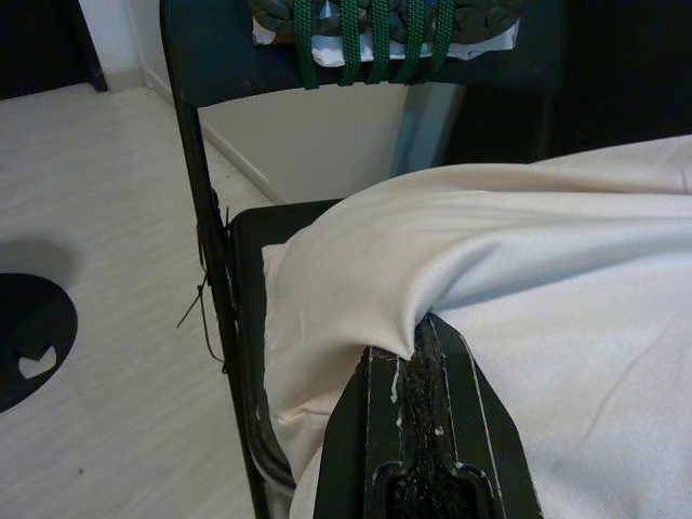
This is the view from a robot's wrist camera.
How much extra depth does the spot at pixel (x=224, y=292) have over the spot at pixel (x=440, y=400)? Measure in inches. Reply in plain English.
Measured from the camera, the spot at pixel (x=224, y=292) sits behind the spot at pixel (x=440, y=400) by 16.8 inches.

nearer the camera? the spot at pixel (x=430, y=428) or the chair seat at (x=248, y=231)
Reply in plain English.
Looking at the spot at pixel (x=430, y=428) and the chair seat at (x=248, y=231), the camera sits closer to the spot at pixel (x=430, y=428).

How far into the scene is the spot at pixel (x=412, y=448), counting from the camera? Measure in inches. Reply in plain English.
The camera depth at the spot at pixel (x=412, y=448) is 2.8 inches.

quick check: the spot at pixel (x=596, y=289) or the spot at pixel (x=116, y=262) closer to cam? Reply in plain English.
Comparing the spot at pixel (x=596, y=289) and the spot at pixel (x=116, y=262), the smaller distance from the camera belongs to the spot at pixel (x=596, y=289).

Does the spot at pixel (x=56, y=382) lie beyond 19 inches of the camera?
yes

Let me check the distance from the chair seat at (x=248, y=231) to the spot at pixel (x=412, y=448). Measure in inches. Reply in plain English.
The distance of the chair seat at (x=248, y=231) from the spot at pixel (x=412, y=448) is about 21.2 inches.

